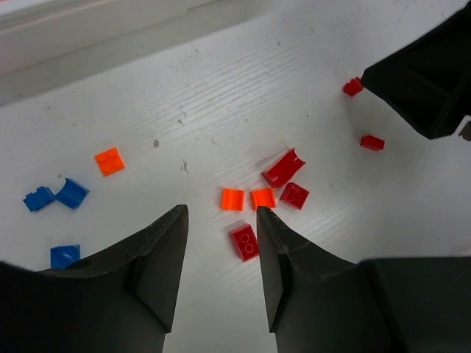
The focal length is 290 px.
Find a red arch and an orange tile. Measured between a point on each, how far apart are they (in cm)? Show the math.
Red arch: pixel (285, 166), depth: about 22.0 cm
Orange tile: pixel (109, 161), depth: about 20.6 cm
Offset across the image: about 12.8 cm
Depth offset = 22.0 - 20.6 = 1.4 cm
Total distance = sqrt(offset across the image^2 + depth offset^2) = sqrt(12.8^2 + 1.4^2) = 12.9 cm
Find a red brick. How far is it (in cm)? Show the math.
Pixel: (244, 241)
Edge pixels: (239, 228), (251, 259)
Size in pixels = sqrt((251 - 239)^2 + (259 - 228)^2) = 33 px
True size: about 2.5 cm
Distance = focal length * true size / size in pixels = 290 * 2.5 / 33 = 22.0 cm
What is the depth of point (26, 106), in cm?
20.0
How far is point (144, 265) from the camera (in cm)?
8.1
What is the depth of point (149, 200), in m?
0.211
